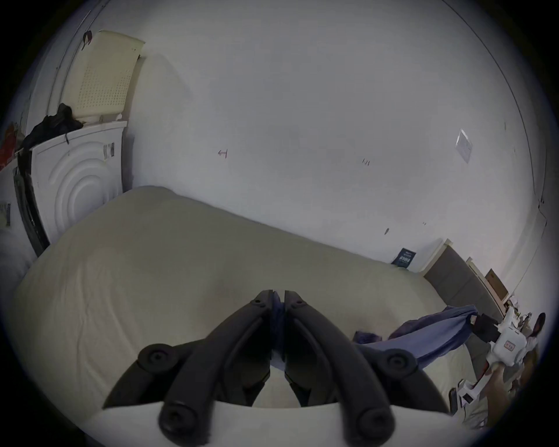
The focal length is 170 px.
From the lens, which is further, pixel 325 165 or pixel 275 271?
pixel 325 165

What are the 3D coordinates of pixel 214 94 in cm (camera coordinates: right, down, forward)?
(-29.4, -58.2, 54.9)

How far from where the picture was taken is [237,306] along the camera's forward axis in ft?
1.27

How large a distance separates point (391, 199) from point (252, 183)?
2.390 ft

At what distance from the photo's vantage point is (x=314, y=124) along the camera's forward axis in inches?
24.01

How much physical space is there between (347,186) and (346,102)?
0.40 m

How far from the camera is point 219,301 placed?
1.246 ft

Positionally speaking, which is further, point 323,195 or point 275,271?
point 323,195

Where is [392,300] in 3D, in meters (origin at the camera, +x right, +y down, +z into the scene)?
(0.517, 0.352, 0.593)

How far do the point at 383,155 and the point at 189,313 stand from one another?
952 mm

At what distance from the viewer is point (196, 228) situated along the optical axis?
597 millimetres

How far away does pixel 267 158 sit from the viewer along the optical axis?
69.4 cm

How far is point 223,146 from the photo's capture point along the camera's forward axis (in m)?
0.67

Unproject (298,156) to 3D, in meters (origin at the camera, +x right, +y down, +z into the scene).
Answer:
(0.083, -0.299, 0.684)

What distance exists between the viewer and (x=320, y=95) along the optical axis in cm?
54.3

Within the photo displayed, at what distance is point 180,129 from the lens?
0.63m

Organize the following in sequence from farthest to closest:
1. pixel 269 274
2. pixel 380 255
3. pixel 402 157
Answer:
pixel 380 255 → pixel 402 157 → pixel 269 274

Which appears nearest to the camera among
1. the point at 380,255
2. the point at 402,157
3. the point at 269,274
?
the point at 269,274

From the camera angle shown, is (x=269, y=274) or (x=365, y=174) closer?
(x=269, y=274)

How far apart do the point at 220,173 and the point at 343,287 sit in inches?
29.14

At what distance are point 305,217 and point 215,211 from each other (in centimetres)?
44.6

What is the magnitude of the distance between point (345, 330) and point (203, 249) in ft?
1.73

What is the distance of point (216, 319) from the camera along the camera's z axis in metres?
0.33
